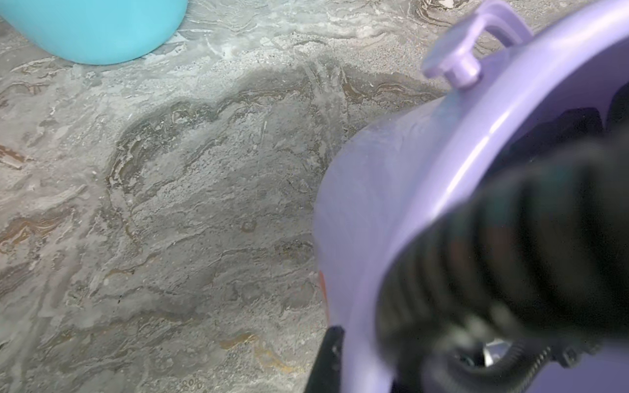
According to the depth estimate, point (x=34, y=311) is 0.308 meters from the camera.
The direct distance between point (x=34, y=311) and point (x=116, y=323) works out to 0.064 meters.
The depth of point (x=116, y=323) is 0.301 meters.
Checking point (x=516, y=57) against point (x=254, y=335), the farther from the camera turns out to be point (x=254, y=335).
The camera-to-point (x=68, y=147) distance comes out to 0.334 meters.
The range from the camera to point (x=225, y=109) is 0.342 meters.
